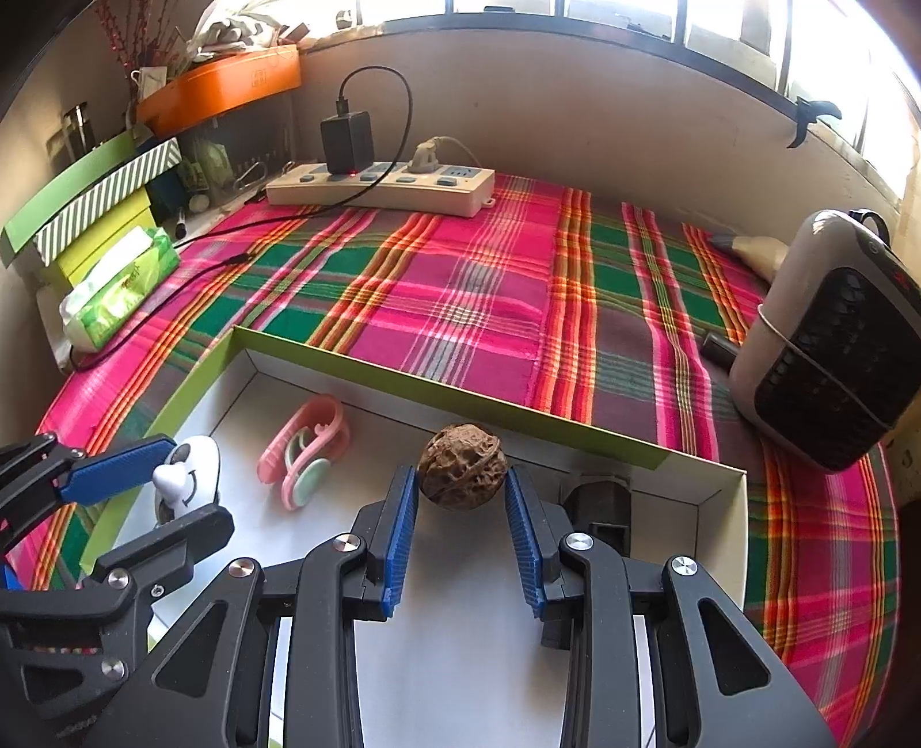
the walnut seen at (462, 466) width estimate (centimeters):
2.9
